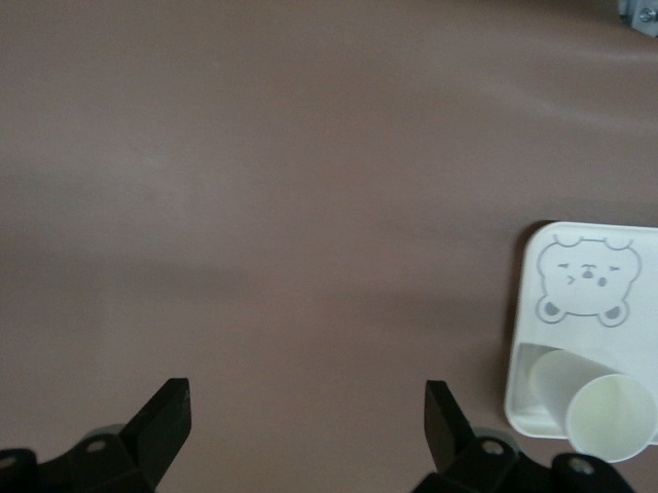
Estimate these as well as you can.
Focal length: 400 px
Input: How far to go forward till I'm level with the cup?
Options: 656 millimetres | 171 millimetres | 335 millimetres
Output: 171 millimetres
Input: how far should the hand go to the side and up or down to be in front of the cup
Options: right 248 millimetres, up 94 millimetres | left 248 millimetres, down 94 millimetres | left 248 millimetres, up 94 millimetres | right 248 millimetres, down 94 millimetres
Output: right 248 millimetres, down 94 millimetres
